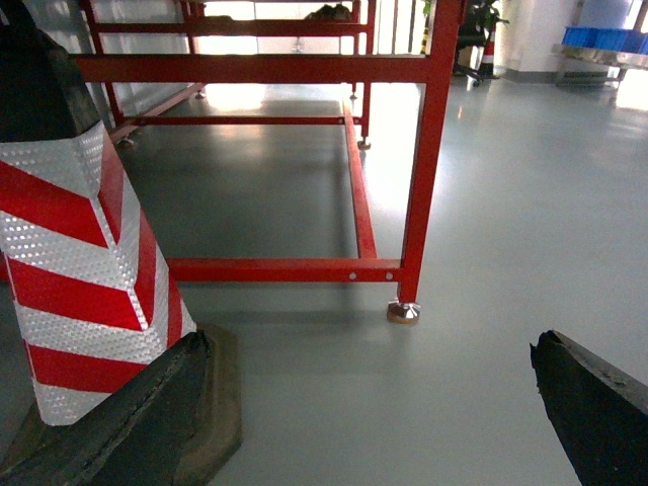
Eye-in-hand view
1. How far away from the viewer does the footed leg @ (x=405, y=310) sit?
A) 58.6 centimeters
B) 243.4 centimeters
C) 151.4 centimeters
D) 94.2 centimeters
D) 94.2 centimeters
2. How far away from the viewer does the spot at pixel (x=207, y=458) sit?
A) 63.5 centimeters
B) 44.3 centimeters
A) 63.5 centimeters
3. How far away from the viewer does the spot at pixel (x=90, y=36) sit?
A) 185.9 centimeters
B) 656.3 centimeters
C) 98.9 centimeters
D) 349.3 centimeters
A) 185.9 centimeters
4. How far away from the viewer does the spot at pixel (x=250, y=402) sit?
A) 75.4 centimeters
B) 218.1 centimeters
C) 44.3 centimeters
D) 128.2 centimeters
A) 75.4 centimeters
